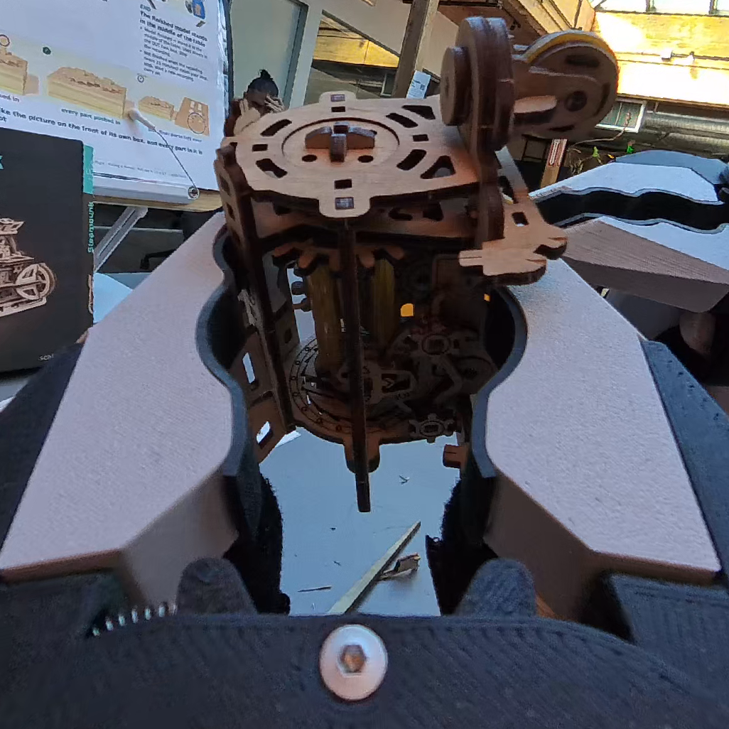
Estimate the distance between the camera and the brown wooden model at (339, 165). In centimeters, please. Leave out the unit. 10.4
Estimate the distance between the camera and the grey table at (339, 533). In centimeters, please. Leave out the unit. 35.5
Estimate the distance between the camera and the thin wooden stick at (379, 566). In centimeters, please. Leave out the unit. 32.8
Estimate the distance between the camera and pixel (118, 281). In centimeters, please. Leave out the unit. 68.8
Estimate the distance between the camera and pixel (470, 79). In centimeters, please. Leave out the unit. 9.5
